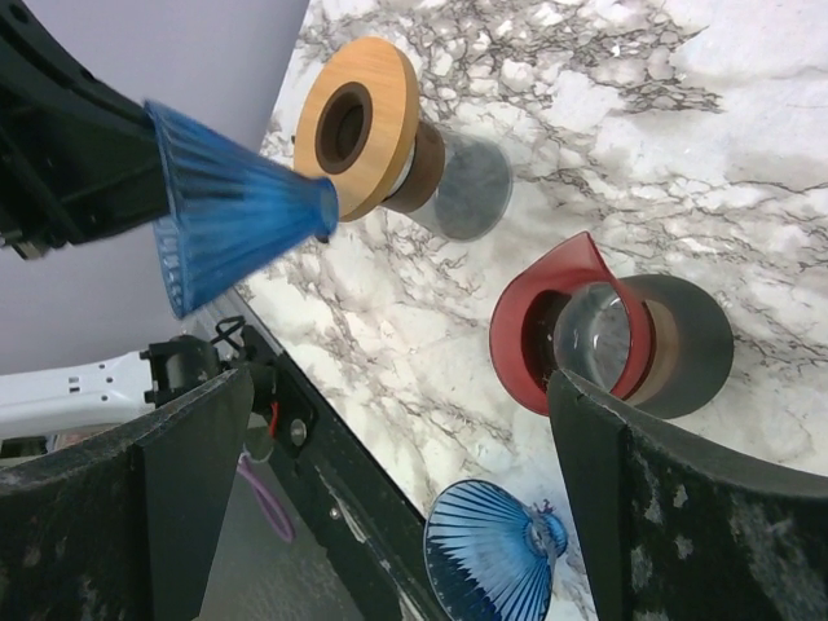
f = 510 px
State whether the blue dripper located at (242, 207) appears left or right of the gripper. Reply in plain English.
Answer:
I'd say left.
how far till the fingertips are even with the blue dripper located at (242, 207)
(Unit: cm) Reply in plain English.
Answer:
8.5 centimetres.
